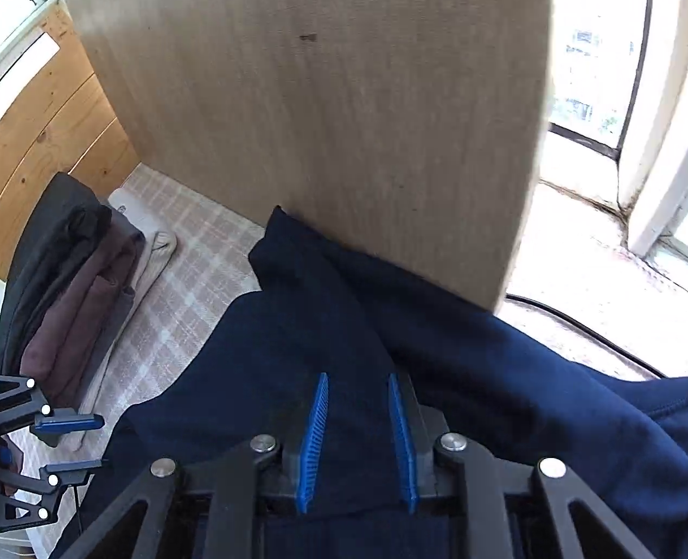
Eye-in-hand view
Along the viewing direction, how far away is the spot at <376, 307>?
Around 18.9 centimetres.
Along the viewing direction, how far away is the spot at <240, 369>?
Around 21.2 centimetres.
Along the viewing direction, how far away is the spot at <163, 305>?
Around 27.1 centimetres.
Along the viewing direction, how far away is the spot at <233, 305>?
Around 23.8 centimetres.
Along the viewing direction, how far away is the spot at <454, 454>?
Around 6.9 centimetres.
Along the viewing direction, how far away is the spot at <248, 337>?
Around 22.0 centimetres.
